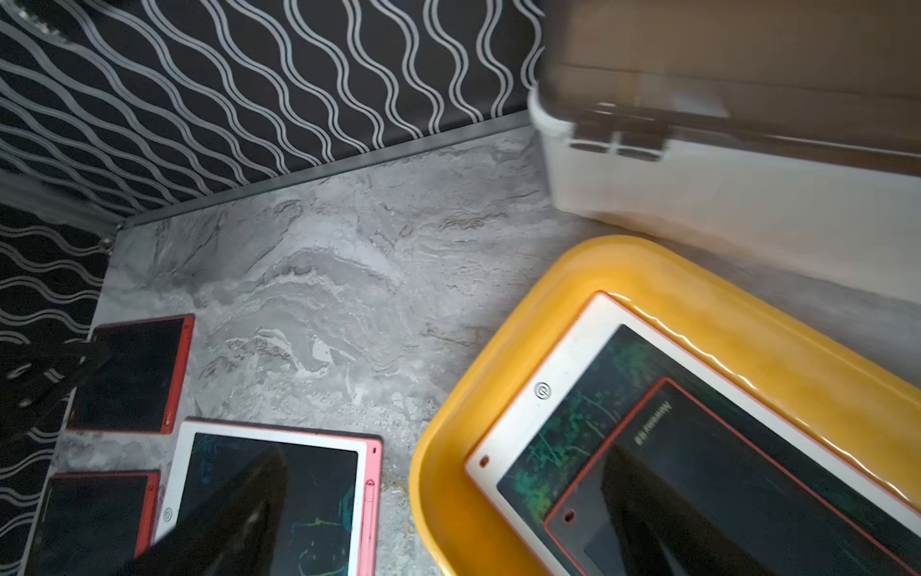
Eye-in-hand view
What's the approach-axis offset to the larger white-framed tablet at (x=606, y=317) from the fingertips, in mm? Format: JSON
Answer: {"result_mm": 177}
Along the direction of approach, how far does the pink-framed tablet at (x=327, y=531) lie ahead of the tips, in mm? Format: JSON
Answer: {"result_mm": 114}
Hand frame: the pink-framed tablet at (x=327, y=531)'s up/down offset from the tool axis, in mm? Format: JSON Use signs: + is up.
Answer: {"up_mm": -248}
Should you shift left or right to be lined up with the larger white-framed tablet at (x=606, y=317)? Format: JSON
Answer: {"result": "right"}
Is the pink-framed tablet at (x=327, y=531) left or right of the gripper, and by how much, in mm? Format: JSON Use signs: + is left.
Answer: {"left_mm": 117}
